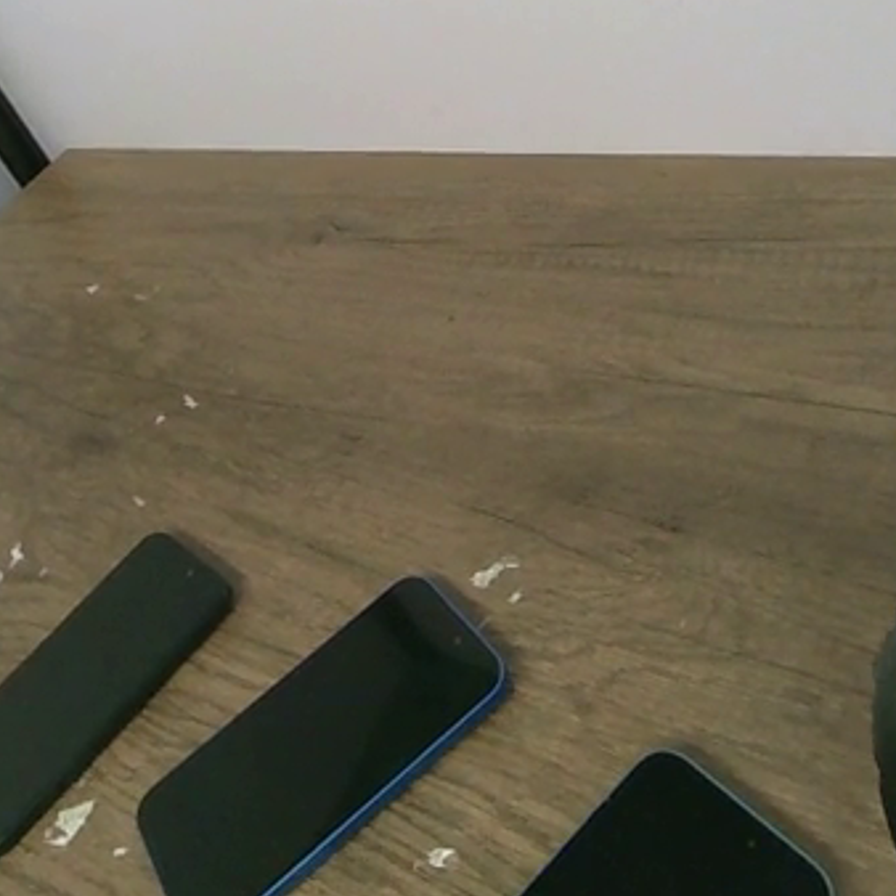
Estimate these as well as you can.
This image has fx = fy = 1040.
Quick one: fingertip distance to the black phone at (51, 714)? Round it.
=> 16 inches
